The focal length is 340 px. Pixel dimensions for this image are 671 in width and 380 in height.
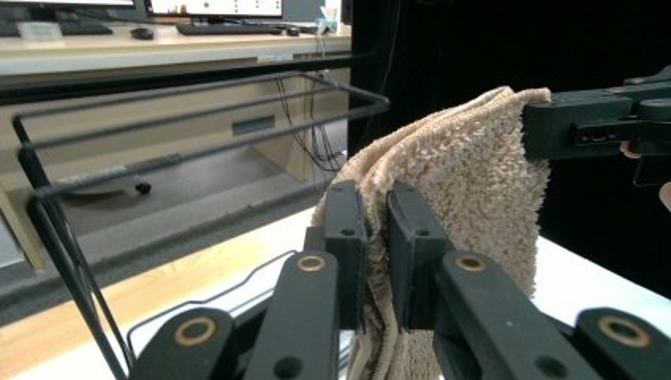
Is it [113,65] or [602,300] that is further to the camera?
[113,65]

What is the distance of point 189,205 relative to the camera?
1621 mm

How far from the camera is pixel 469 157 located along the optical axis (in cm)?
13.2

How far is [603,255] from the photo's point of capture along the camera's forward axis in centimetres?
108.9

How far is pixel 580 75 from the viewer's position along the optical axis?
40.69 inches

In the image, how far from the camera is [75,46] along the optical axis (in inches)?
40.78

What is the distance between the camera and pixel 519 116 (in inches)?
5.63

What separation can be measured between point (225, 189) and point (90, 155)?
0.65 meters

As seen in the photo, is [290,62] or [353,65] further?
[353,65]

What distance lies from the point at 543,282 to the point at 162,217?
1.50 m

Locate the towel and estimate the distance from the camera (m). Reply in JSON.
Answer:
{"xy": [466, 182], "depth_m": 0.134}

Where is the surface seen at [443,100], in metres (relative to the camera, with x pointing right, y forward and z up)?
(0.460, 1.463, 0.383)

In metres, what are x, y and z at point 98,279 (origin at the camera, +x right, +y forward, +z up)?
(-0.842, 1.211, -0.317)

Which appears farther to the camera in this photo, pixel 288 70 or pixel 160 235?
pixel 160 235

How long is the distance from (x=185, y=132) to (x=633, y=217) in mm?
1553

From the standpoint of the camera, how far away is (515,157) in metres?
0.14

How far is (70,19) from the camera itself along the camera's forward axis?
1.32 meters

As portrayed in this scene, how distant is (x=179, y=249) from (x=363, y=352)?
4.697 feet
